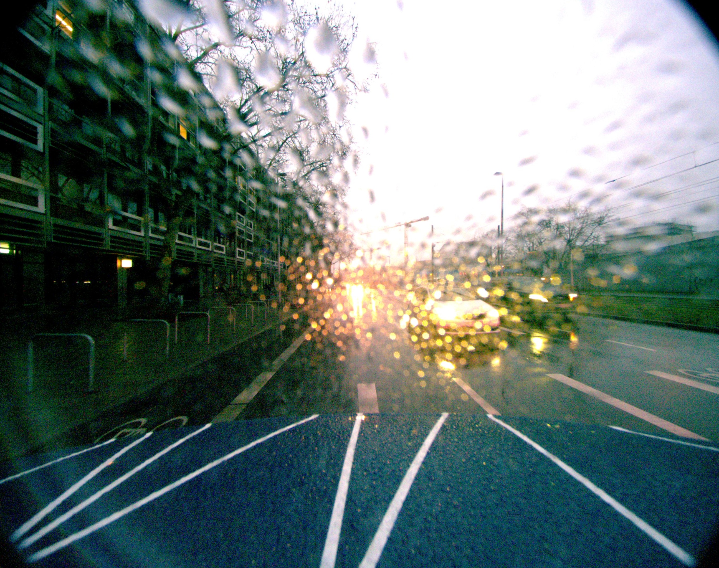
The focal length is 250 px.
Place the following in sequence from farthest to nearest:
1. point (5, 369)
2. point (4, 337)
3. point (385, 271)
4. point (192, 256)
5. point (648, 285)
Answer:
point (385, 271) > point (648, 285) > point (192, 256) > point (4, 337) > point (5, 369)

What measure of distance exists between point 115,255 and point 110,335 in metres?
9.54

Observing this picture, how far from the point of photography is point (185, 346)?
707 centimetres

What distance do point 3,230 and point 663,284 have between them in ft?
195

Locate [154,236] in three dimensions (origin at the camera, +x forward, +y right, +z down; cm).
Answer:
(1612, -1318, -320)

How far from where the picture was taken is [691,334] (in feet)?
22.4

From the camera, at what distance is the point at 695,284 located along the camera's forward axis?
30816 millimetres

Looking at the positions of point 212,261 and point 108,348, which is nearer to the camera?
point 108,348

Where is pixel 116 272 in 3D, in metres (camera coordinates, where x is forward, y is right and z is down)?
(15.12, -14.64, -0.84)

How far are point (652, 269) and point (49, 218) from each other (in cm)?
5958

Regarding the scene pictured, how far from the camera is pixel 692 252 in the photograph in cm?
3115

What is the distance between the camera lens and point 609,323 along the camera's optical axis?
9018 mm

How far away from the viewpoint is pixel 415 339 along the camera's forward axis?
756 cm

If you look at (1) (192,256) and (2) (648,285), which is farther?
(2) (648,285)

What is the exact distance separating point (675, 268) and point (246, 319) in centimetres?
5107

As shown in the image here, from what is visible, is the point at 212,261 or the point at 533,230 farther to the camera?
the point at 533,230

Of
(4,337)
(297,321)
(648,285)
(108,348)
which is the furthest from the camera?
(648,285)

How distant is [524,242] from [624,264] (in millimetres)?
17980

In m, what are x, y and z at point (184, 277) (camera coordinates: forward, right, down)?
(22.56, -15.75, -0.86)

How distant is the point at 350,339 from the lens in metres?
7.61

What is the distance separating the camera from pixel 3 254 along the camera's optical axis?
40.7 feet

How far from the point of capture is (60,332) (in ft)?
28.2

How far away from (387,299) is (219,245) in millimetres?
16822
